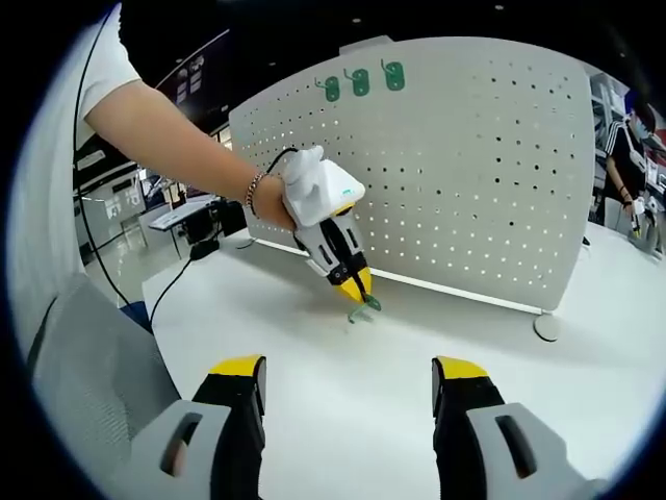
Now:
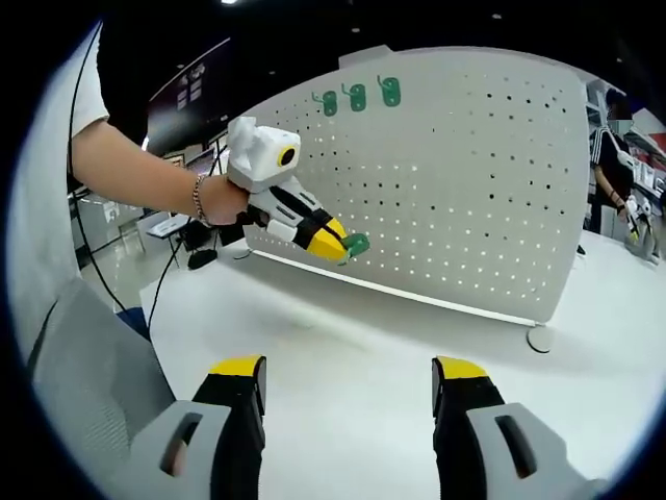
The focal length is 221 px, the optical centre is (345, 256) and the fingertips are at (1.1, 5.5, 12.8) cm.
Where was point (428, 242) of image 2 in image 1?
[434, 227]
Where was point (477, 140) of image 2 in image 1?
[482, 124]
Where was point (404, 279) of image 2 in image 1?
[409, 265]
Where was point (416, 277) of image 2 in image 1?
[422, 263]
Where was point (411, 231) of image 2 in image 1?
[416, 216]
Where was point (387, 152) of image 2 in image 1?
[391, 137]
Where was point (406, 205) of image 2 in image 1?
[411, 190]
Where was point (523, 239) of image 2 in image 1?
[530, 224]
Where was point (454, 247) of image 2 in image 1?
[460, 232]
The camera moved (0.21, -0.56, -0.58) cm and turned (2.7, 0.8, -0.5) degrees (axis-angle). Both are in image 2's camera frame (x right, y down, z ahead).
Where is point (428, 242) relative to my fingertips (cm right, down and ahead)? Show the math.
Same point in image 1: (434, 227)
Lens distortion: small
Corrected for the turn = (434, 227) rotated by (-2.7, -0.8, 0.5) degrees = (430, 238)
Parallax in y = 238 - 242 = -4 px, too small to triangulate
Estimated depth ≈ 29.8 cm
Right of the camera ≈ 11.7 cm
Down from the camera ≈ -2.0 cm
From the fingertips = (right, down, depth) - fingertips = (11.7, -2.0, 29.8) - (1.1, 5.5, 12.8) = (10.6, -7.5, 17.0) cm
If I closed now, would that point be between the fingertips? no
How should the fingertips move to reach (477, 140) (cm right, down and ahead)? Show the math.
Same point in image 1: (482, 124)
Lens distortion: too large to triangulate
Estimated depth ≈ 20.4 cm
Right of the camera ≈ 15.8 cm
Down from the camera ≈ -14.0 cm
From the fingertips = (right, down, depth) - fingertips = (15.8, -14.0, 20.4) - (1.1, 5.5, 12.8) = (14.7, -19.5, 7.6) cm
If I closed now, would that point be between the fingertips? no
